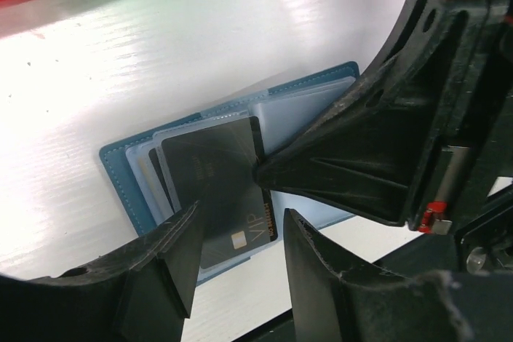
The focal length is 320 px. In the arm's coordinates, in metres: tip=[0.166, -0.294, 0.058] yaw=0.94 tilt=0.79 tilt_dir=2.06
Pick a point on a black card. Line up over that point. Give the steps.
Black card: pixel (214, 156)
Spot straight below the gripper: (219, 196)
Error right in the image ~ -0.004 m
Error up in the image ~ 0.023 m
Image right, in the arm's axes = (cos(yaw), sin(yaw)) = (cos(0.94), sin(0.94)) = (0.590, 0.808)
Image up, in the arm's axes = (-sin(yaw), cos(yaw)) = (-0.808, 0.590)
Move = error right * image right + error up * image up = -0.004 * (0.590, 0.808) + 0.023 * (-0.808, 0.590) = (-0.021, 0.010) m
Goal = tip + move = (0.166, -0.294) + (-0.021, 0.010) = (0.145, -0.284) m
Length of the move = sqrt((-0.021)**2 + 0.010**2) = 0.023 m
Lined up to begin with (within 0.02 m)? 0.023 >= 0.02, so no
